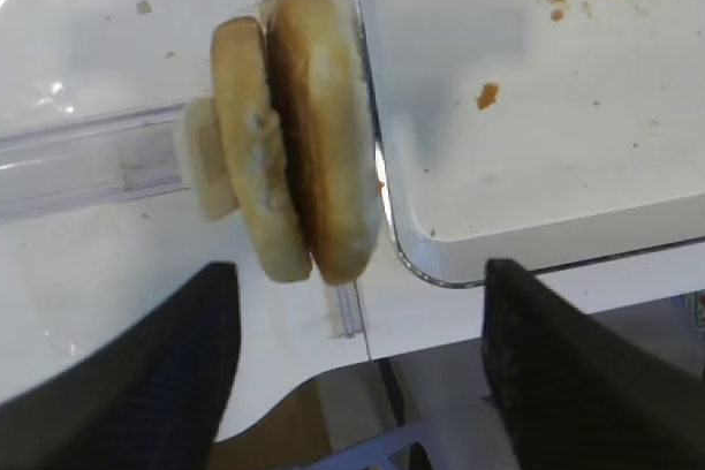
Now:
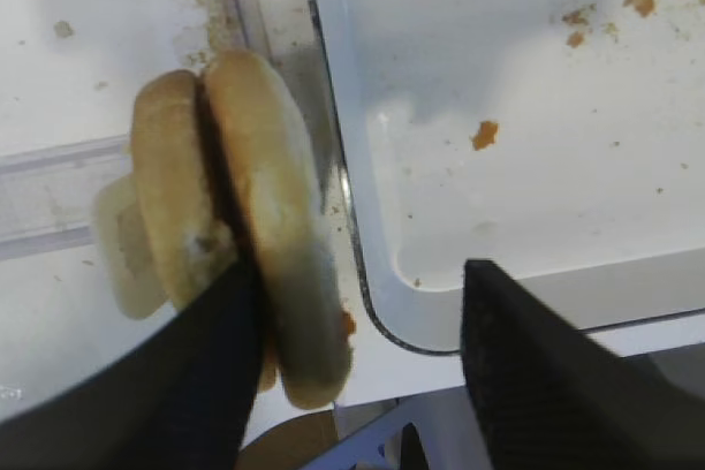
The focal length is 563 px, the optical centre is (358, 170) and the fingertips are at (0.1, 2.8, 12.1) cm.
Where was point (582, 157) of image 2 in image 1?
[568, 115]
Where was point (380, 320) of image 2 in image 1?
[404, 252]
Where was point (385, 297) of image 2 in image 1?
[407, 241]
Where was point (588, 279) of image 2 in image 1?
[581, 226]
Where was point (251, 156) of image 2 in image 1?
[312, 36]
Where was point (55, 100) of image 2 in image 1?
[131, 67]
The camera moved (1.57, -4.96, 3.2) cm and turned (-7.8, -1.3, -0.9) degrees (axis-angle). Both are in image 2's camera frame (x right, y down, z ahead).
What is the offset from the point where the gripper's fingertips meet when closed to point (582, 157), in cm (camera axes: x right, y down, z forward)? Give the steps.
Match in image 1: (568, 115)
Lens distortion: small
With the camera's turn undone = (568, 115) rotated by (7.8, 1.3, 0.9) degrees = (589, 39)
Parallax in y = 39 − 157 = -118 px
Pixels from centre = 39 − 170 = -131 px
Depth = (focal length × move down − pixels from centre × move ahead) ÷ parallax = (563 × (-4.96) − (-131) × 3.2) ÷ (-118) = (-2792.48 − (-419.2)) ÷ (-118) = -2373.28 ÷ (-118) = 20.1 cm
Right of the camera = (x − centre x) × depth ÷ focal length = (582 − 358) × 20.1 ÷ 563 = 8.0 cm
Down from the camera = (y − centre y) × depth ÷ focal length = (157 − 170) × 20.1 ÷ 563 = -0.5 cm
Offset = (right, down, depth) − fingertips = (8.0, -0.5, 20.1) − (0.1, 2.8, 12.1) = (7.9, -3.3, 8.0) cm
Would closing now pinch that exact spot? no
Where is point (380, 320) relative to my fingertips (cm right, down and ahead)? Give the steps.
Match in image 1: (404, 252)
Lens distortion: small
With the camera's turn undone = (404, 252) rotated by (7.8, 1.3, 0.9) degrees = (416, 176)
Parallax in y = 176 − 320 = -144 px
Pixels from centre = 176 − 170 = 6 px
Depth = (focal length × move down − pixels from centre × move ahead) ÷ parallax = (563 × (-4.96) − 6 × 3.2) ÷ (-144) = (-2792.48 − 19.2) ÷ (-144) = -2811.68 ÷ (-144) = 19.5 cm
Right of the camera = (x − centre x) × depth ÷ focal length = (380 − 358) × 19.5 ÷ 563 = 0.8 cm
Down from the camera = (y − centre y) × depth ÷ focal length = (320 − 170) × 19.5 ÷ 563 = 5.2 cm
Offset = (right, down, depth) − fingertips = (0.8, 5.2, 19.5) − (0.1, 2.8, 12.1) = (0.7, 2.4, 7.4) cm
Would closing now pinch that exact spot? no
